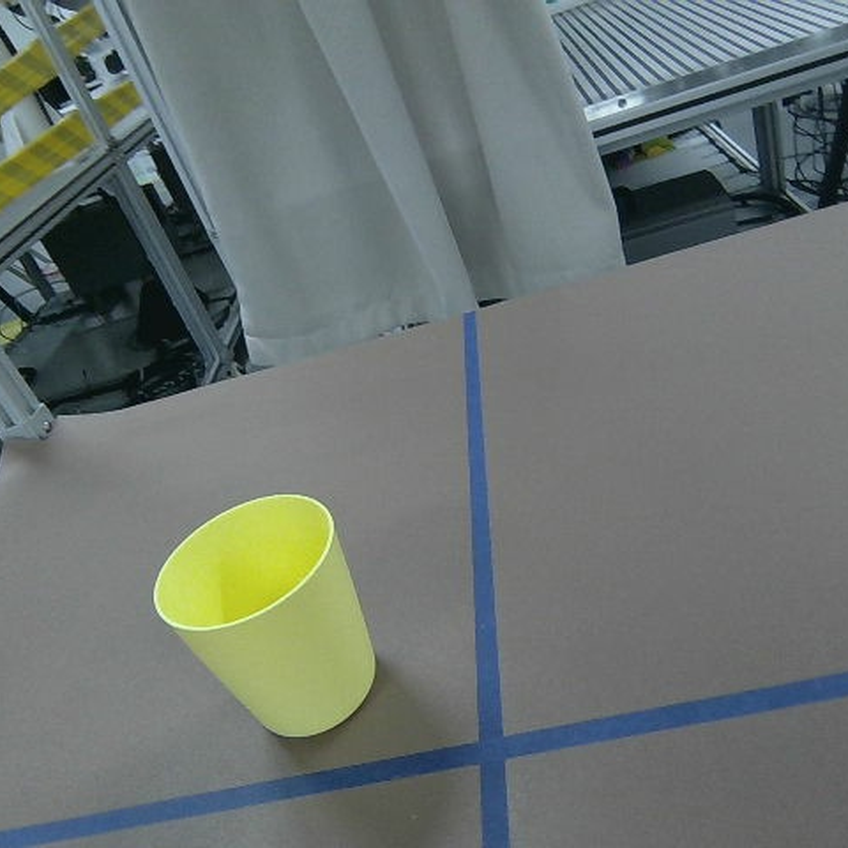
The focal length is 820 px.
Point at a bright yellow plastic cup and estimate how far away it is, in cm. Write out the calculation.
Position in the image: (257, 590)
Opposite edges: (227, 510), (299, 736)
Apparent size = √((299 − 227)² + (736 − 510)²) = 237 px
Actual size ≈ 10.4 cm
Depth = focal length × actual size ÷ apparent size = 820 × 10.4 ÷ 237 = 36.0 cm
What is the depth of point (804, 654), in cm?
32.3
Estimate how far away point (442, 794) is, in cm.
32.3
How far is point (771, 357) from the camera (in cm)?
49.2
